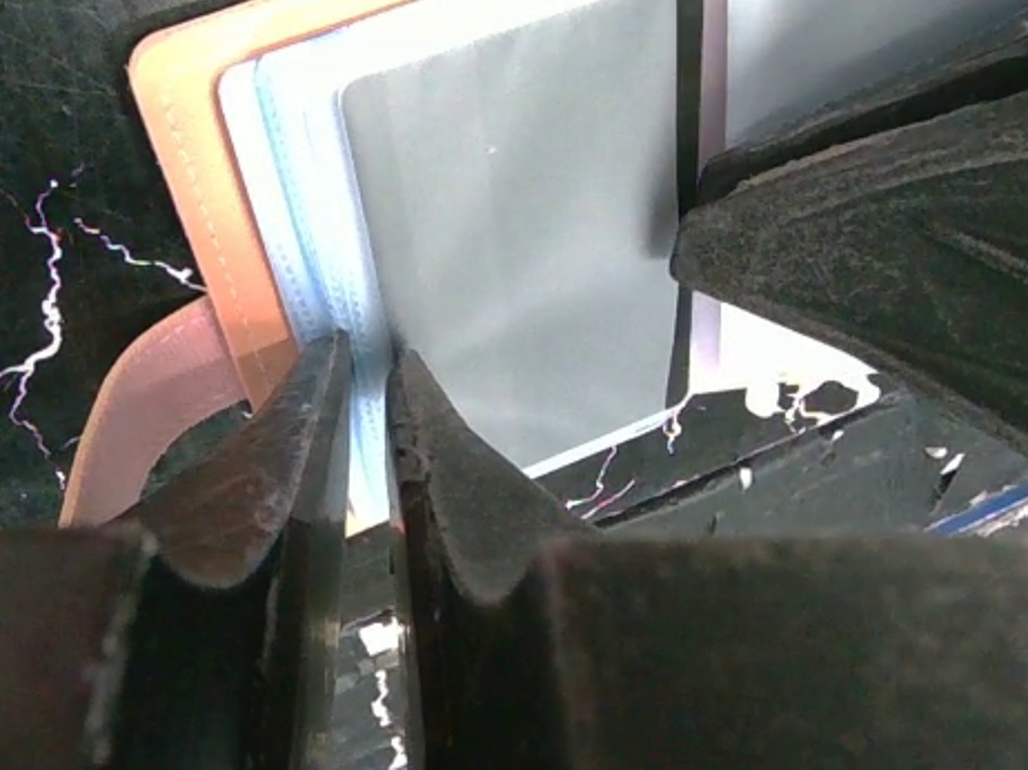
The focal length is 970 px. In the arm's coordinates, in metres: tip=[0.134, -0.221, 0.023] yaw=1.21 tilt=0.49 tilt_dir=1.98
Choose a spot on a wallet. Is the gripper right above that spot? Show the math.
Wallet: pixel (439, 123)
Where the gripper would land: (340, 321)
Error right in the image ≈ 0.011 m
Error up in the image ≈ 0.038 m
Image right, in the arm's axes = (cos(yaw), sin(yaw)) = (cos(1.21), sin(1.21)) = (0.353, 0.936)
Image up, in the arm's axes = (-sin(yaw), cos(yaw)) = (-0.936, 0.353)
Move = error right * image right + error up * image up = 0.011 * (0.353, 0.936) + 0.038 * (-0.936, 0.353) = (-0.032, 0.024) m
Target = tip + move = (0.134, -0.221) + (-0.032, 0.024) = (0.102, -0.197) m
Length of the move = sqrt((-0.032)^2 + 0.024^2) = 0.040 m
Lined up (within 0.02 m)? 0.040 >= 0.02, so no
